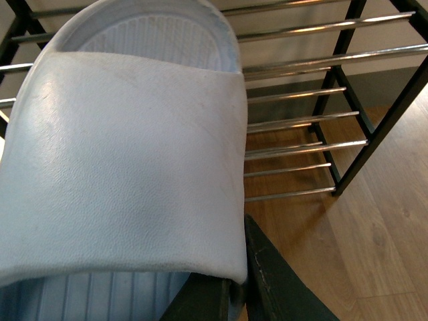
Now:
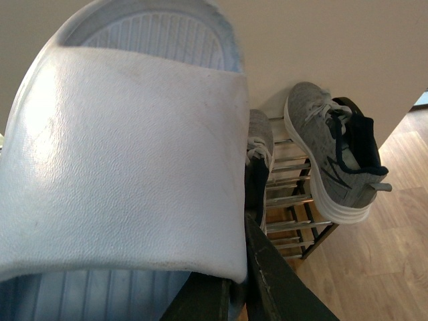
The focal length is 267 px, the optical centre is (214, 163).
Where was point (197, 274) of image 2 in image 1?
on the gripper
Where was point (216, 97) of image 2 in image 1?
[213, 97]
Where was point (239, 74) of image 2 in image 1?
[236, 74]
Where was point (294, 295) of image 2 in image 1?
on the gripper
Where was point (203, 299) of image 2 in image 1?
on the gripper
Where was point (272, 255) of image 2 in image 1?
on the gripper
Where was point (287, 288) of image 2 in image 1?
on the gripper
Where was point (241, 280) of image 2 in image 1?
on the gripper
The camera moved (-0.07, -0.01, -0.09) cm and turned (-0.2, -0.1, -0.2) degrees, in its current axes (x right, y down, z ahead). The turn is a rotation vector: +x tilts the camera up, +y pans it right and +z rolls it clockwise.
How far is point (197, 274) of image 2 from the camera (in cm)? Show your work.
Same point in image 1: it moves with the camera, so can't triangulate
Depth by eye ~ 6.3 cm
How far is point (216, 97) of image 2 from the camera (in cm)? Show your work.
Same point in image 1: (213, 97)
Lens distortion: small
With the camera's turn undone = (213, 97) rotated by (0.2, 0.1, 0.2) degrees = (214, 96)
Parallax in x = 214 - 216 = -2 px, too small to triangulate
Depth by eye ~ 8.5 cm
